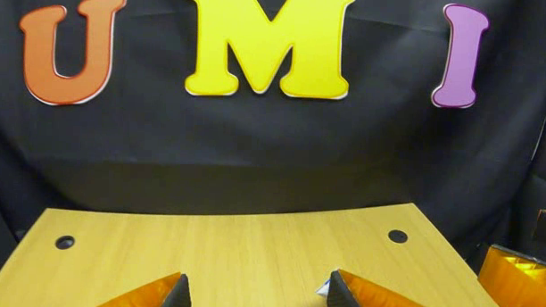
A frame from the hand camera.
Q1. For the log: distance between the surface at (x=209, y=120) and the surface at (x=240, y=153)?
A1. 0.063 m.

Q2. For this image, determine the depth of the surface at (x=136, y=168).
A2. 0.355 m.

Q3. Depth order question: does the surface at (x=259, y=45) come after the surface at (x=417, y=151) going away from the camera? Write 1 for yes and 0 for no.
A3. 0

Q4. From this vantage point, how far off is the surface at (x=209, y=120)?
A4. 0.340 m.

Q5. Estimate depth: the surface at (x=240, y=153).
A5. 0.363 m.

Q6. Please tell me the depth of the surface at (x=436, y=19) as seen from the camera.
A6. 0.316 m.

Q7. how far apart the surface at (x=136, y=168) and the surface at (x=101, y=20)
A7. 0.228 m.

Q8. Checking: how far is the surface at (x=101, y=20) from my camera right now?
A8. 0.263 m.

